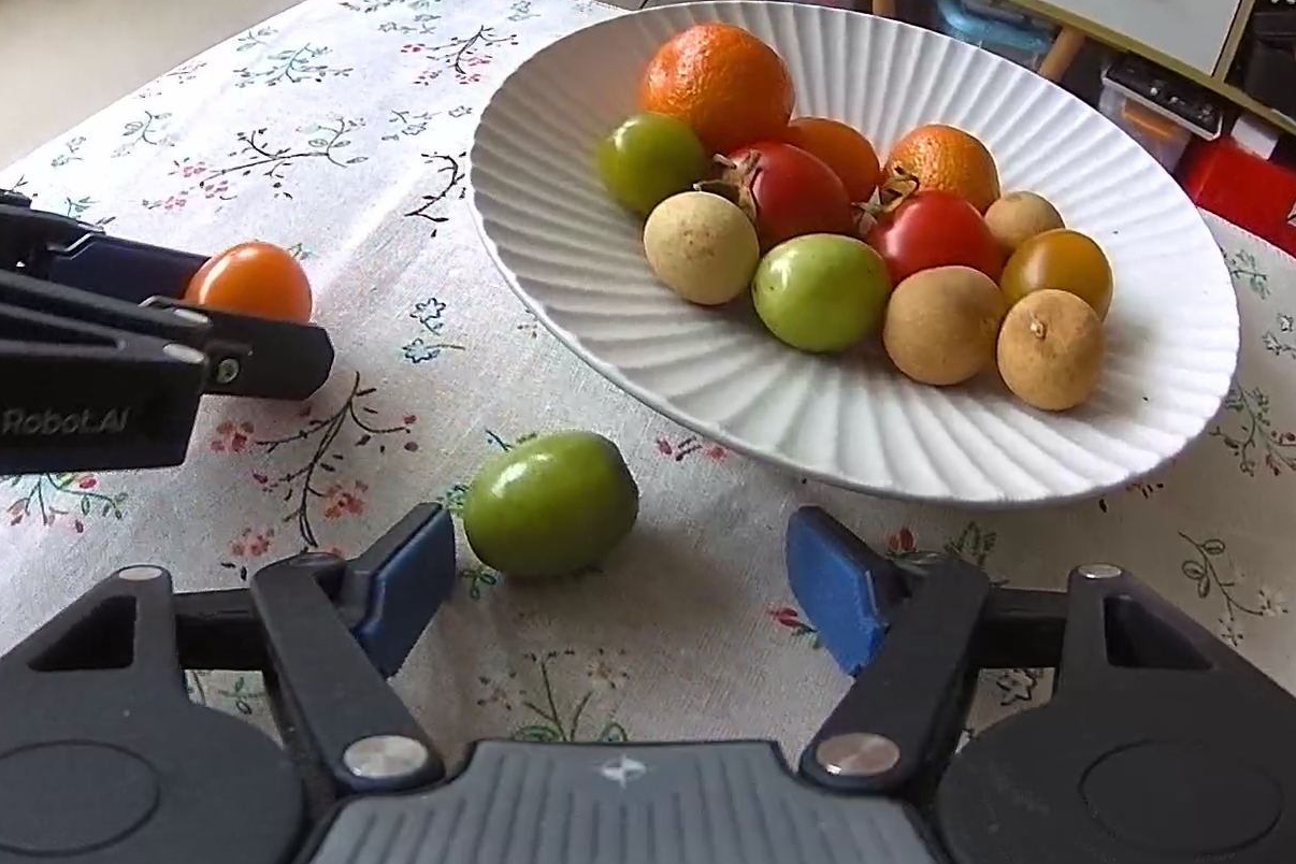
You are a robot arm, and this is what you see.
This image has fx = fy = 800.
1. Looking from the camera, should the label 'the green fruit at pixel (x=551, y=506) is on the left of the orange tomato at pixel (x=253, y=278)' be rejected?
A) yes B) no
A) yes
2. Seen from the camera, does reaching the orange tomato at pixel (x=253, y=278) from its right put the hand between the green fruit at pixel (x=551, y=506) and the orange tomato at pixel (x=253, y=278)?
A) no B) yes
B) yes
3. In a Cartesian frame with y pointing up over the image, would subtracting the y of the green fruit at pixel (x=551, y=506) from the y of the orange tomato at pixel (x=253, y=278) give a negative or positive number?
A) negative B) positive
B) positive
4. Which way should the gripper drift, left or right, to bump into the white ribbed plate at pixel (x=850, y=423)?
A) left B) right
B) right
